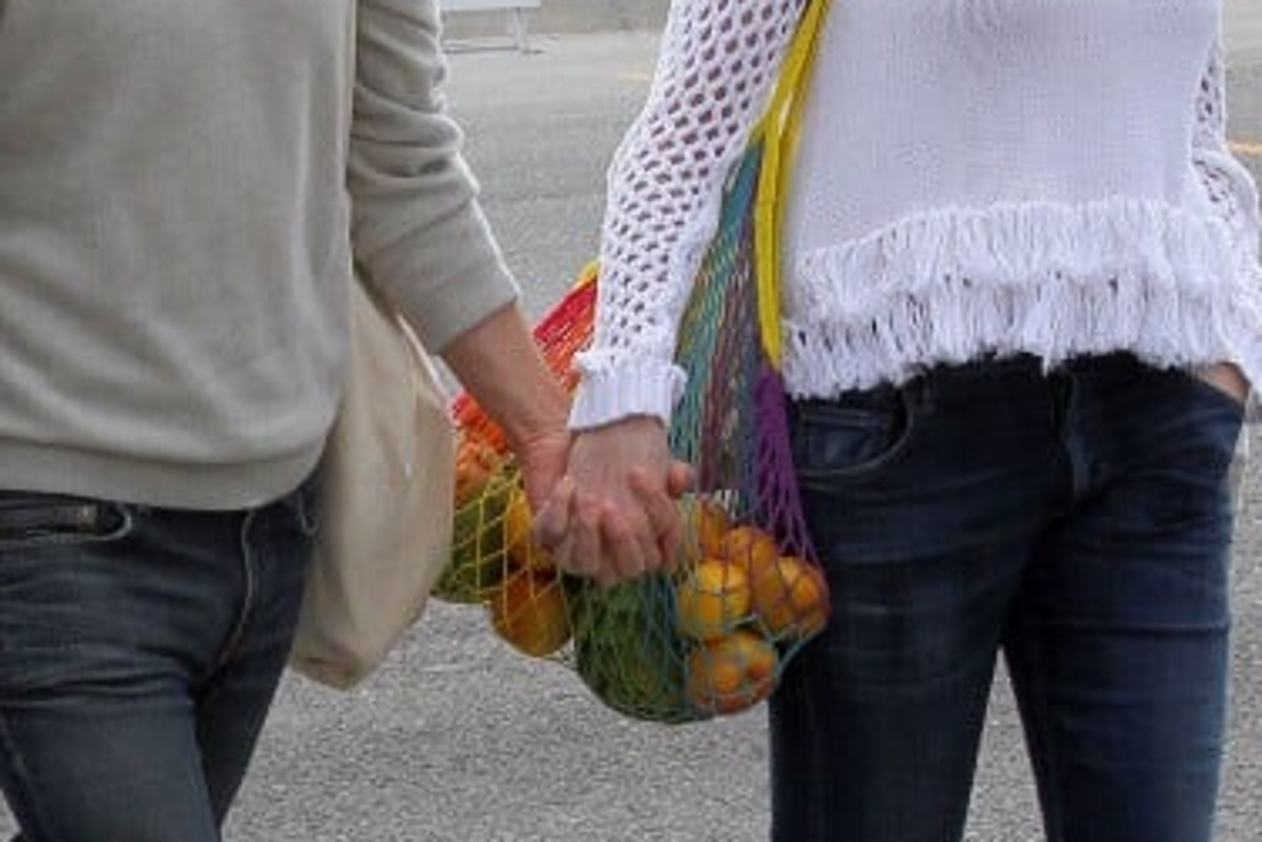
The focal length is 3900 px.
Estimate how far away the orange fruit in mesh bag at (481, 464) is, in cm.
353.6
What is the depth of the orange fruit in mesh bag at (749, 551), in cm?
334.8
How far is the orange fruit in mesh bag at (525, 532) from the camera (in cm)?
346.7
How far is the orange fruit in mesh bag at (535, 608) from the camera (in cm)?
348.0
